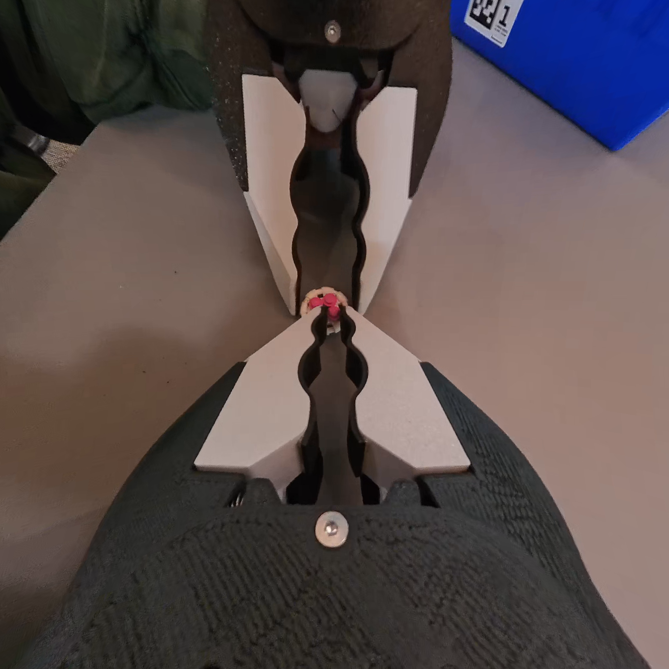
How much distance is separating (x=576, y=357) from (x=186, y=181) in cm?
26.6

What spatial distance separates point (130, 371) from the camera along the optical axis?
0.15 m

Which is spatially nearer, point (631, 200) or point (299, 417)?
point (299, 417)

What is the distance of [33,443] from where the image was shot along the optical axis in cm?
14.3

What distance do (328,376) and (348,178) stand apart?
0.446 ft

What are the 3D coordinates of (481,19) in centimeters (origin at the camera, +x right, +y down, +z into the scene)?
(11.0, -23.6, 21.0)

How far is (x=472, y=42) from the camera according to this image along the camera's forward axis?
224 mm

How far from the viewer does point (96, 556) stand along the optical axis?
0.05 metres

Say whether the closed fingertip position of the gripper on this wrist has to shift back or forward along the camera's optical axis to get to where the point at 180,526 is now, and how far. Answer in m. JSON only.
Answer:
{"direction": "back", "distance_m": 0.099}

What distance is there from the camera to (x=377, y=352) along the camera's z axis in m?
0.10

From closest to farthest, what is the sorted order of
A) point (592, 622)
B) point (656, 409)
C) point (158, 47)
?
point (592, 622), point (656, 409), point (158, 47)

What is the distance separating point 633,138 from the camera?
203 millimetres

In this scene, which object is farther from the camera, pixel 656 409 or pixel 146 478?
pixel 656 409

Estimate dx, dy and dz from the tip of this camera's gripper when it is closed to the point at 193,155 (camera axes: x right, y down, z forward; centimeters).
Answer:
(-9.9, -11.3, 4.5)

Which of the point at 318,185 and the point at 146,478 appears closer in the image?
the point at 146,478

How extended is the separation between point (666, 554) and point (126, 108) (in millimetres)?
419

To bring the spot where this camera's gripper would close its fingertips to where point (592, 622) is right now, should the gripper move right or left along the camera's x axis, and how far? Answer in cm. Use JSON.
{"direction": "right", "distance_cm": 4.0}

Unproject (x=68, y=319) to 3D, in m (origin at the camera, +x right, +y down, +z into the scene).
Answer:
(-0.154, -0.009, 0.162)

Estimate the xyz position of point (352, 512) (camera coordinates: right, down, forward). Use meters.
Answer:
(0.003, 0.033, 0.052)

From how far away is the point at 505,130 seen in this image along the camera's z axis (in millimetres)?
206

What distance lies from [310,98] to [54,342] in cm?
18.8

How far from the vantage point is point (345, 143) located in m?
0.14

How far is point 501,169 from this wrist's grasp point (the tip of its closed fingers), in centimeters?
15.9

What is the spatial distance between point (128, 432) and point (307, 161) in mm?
198

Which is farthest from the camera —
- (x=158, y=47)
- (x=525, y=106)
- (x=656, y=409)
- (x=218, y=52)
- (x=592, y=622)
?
(x=525, y=106)

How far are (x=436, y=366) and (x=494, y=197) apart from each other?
0.410ft

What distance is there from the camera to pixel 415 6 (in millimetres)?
101
